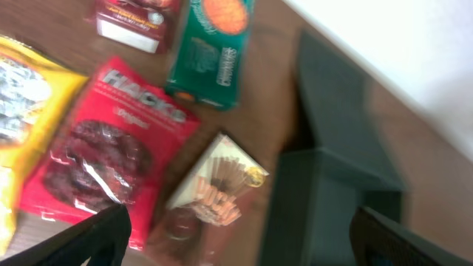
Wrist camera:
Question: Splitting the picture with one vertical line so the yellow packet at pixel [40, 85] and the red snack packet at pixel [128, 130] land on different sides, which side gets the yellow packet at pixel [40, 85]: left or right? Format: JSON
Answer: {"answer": "left"}

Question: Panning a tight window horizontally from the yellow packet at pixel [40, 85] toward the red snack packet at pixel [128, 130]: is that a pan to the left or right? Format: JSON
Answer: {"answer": "right"}

